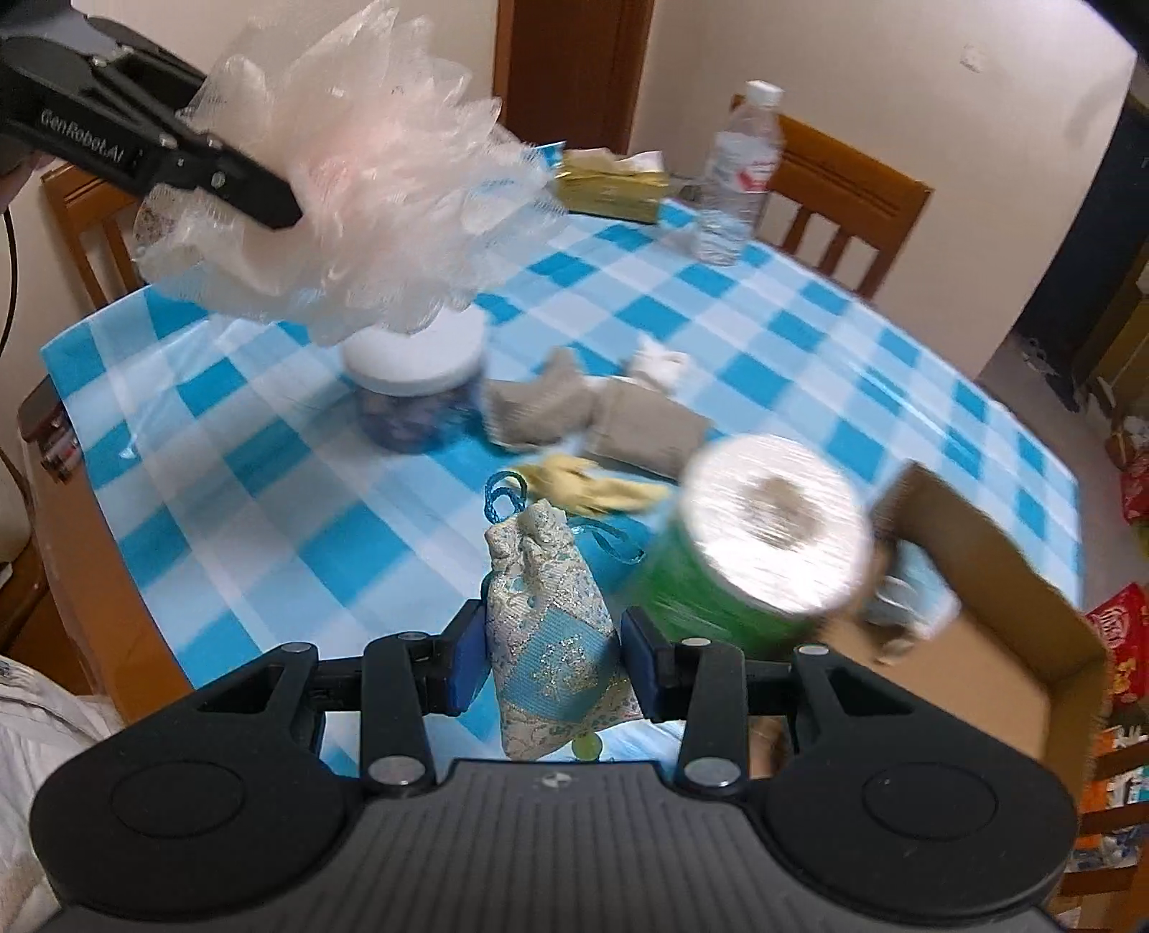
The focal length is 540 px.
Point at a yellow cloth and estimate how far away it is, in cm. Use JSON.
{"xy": [596, 489], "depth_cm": 32.9}
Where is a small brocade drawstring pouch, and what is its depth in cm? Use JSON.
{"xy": [549, 632], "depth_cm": 13.5}
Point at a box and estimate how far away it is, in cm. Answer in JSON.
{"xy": [1005, 632], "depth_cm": 28.5}
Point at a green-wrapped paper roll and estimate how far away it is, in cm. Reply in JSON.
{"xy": [754, 553], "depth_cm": 21.9}
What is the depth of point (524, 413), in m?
0.342
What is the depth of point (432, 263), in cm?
15.6
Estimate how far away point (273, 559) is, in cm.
29.3
